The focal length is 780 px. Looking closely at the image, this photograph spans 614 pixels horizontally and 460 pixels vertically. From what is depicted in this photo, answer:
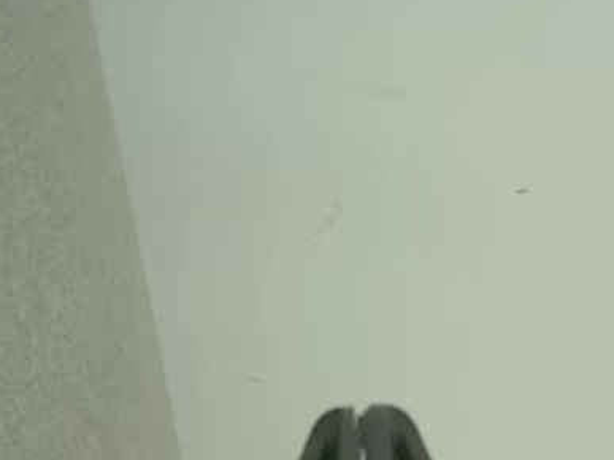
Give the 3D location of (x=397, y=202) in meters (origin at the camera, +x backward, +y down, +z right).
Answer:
(-0.644, -0.020, 0.075)

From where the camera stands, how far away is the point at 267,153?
25.23 inches

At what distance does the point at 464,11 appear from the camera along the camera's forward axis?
58.1cm

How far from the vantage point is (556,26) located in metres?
0.577

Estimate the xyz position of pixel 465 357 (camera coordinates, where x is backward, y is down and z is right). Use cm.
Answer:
(-66.2, 11.4, 13.8)

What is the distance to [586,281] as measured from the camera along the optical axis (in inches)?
23.68

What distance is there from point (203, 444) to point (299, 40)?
406 millimetres

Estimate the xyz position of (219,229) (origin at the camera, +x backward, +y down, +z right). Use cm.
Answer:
(-67.3, 0.3, -7.5)

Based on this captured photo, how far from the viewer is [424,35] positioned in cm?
59.0

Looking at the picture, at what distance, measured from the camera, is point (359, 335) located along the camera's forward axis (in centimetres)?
69.3

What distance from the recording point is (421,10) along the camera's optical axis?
1.914ft

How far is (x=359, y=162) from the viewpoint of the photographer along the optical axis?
0.635 meters

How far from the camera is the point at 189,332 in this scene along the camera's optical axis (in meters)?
0.721
